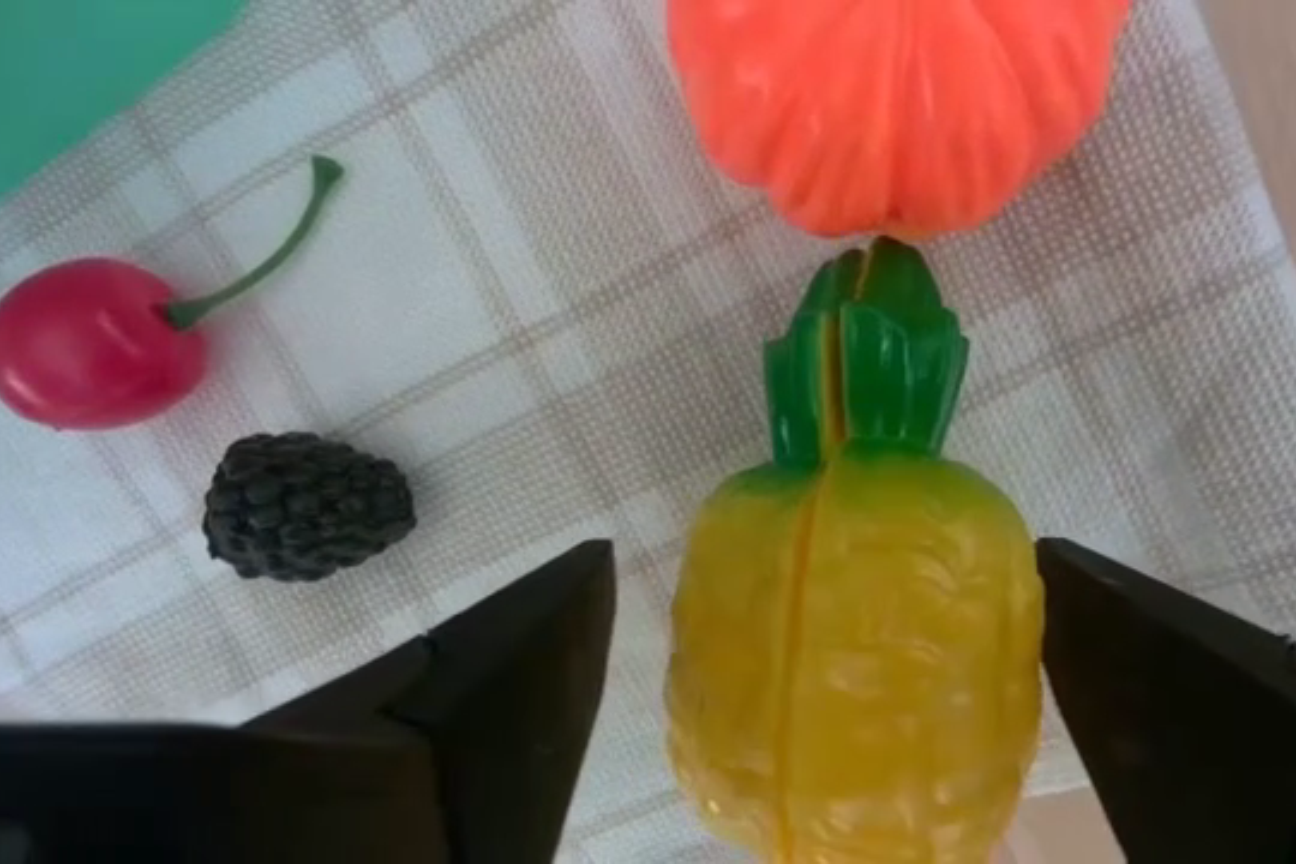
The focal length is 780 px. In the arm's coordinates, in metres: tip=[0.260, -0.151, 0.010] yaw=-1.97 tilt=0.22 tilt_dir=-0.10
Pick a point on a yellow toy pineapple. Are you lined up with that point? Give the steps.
Yellow toy pineapple: pixel (850, 649)
Where the gripper would land: (808, 575)
Gap right in the image ≈ 0.004 m
Gap up in the image ≈ 0.002 m
Image right, in the arm's axes = (cos(yaw), sin(yaw)) = (cos(-1.97), sin(-1.97)) = (-0.389, -0.921)
Image up, in the arm's axes = (-sin(yaw), cos(yaw)) = (0.921, -0.389)
Move = gap right * image right + gap up * image up = 0.004 * (-0.389, -0.921) + 0.002 * (0.921, -0.389) = (0.000, -0.004) m
Goal = tip + move = (0.260, -0.151) + (0.000, -0.004) = (0.260, -0.155) m
Length of the move = sqrt(0.000^2 + (-0.004)^2) = 0.004 m
Lined up (within 0.02 m)? 0.004 < 0.02, so yes
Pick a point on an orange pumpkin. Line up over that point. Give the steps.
Orange pumpkin: pixel (886, 97)
Where the gripper would land: (808, 575)
Gap right in the image ≈ 0.006 m
Gap up in the image ≈ 0.057 m
Image right, in the arm's axes = (cos(yaw), sin(yaw)) = (cos(-1.97), sin(-1.97)) = (-0.389, -0.921)
Image up, in the arm's axes = (-sin(yaw), cos(yaw)) = (0.921, -0.389)
Move = gap right * image right + gap up * image up = 0.006 * (-0.389, -0.921) + 0.057 * (0.921, -0.389) = (0.050, -0.028) m
Goal = tip + move = (0.260, -0.151) + (0.050, -0.028) = (0.310, -0.179) m
Length of the move = sqrt(0.050^2 + (-0.028)^2) = 0.057 m
Already lined up (within 0.02 m)? 0.057 >= 0.02, so no
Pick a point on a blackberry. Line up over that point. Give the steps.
Blackberry: pixel (310, 502)
Where the gripper would land: (808, 575)
Gap right in the image ≈ -0.071 m
Gap up in the image ≈ 0.010 m
Image right, in the arm's axes = (cos(yaw), sin(yaw)) = (cos(-1.97), sin(-1.97)) = (-0.389, -0.921)
Image up, in the arm's axes = (-sin(yaw), cos(yaw)) = (0.921, -0.389)
Move = gap right * image right + gap up * image up = -0.071 * (-0.389, -0.921) + 0.010 * (0.921, -0.389) = (0.037, 0.062) m
Goal = tip + move = (0.260, -0.151) + (0.037, 0.062) = (0.297, -0.089) m
Length of the move = sqrt(0.037^2 + 0.062^2) = 0.072 m
Already lined up (within 0.02 m)? 0.072 >= 0.02, so no
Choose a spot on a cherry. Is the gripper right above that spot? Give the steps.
Cherry: pixel (82, 349)
Where the gripper would land: (808, 575)
Gap right in the image ≈ -0.098 m
Gap up in the image ≈ 0.032 m
Image right, in the arm's axes = (cos(yaw), sin(yaw)) = (cos(-1.97), sin(-1.97)) = (-0.389, -0.921)
Image up, in the arm's axes = (-sin(yaw), cos(yaw)) = (0.921, -0.389)
Move = gap right * image right + gap up * image up = -0.098 * (-0.389, -0.921) + 0.032 * (0.921, -0.389) = (0.068, 0.078) m
Goal = tip + move = (0.260, -0.151) + (0.068, 0.078) = (0.328, -0.073) m
Length of the move = sqrt(0.068^2 + 0.078^2) = 0.103 m
Lined up (within 0.02 m)? 0.103 >= 0.02, so no
